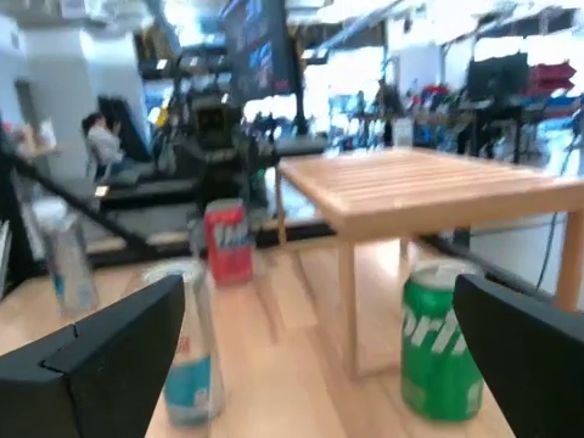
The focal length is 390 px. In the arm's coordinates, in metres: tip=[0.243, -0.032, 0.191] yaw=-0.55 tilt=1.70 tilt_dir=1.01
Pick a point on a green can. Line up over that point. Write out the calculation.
Green can: pixel (442, 383)
Spot straight below the gripper: below the image
Offset right in the image ≈ 0.100 m
Offset up in the image ≈ 0.164 m
Image right, in the arm's axes = (cos(yaw), sin(yaw)) = (cos(-0.55), sin(-0.55)) = (0.853, -0.523)
Image up, in the arm's axes = (-sin(yaw), cos(yaw)) = (0.523, 0.853)
Move = offset right × image right + offset up × image up = 0.100 × (0.853, -0.523) + 0.164 × (0.523, 0.853) = (0.171, 0.088) m
New position = tip + move = (0.243, -0.032) + (0.171, 0.088) = (0.414, 0.056) m
Length of the move = √(0.171² + 0.088²) = 0.192 m
Lined up before the move (within 0.02 m)? 0.192 ≥ 0.02, so no
